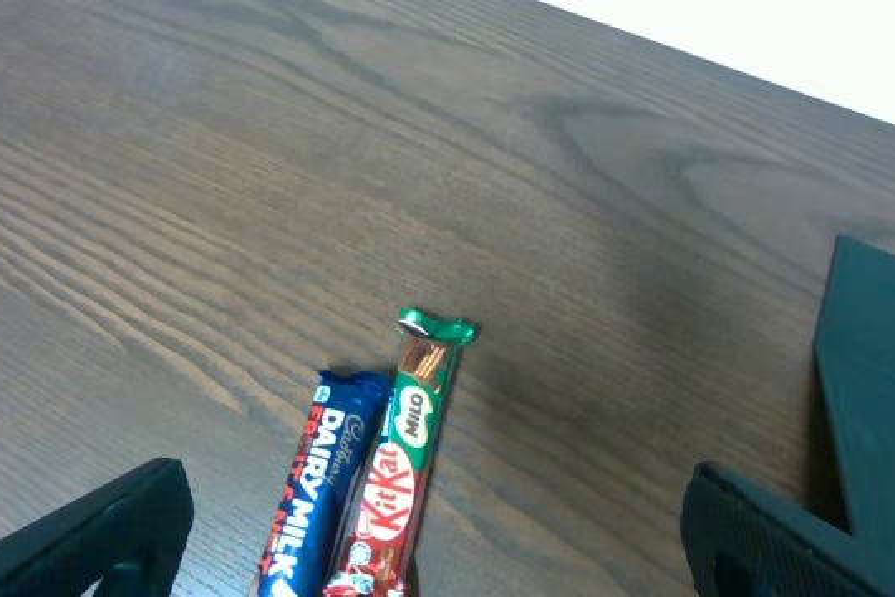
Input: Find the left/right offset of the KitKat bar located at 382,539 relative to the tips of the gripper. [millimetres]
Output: Left 21 millimetres.
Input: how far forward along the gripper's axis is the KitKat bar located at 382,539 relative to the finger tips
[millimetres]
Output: 93 millimetres.
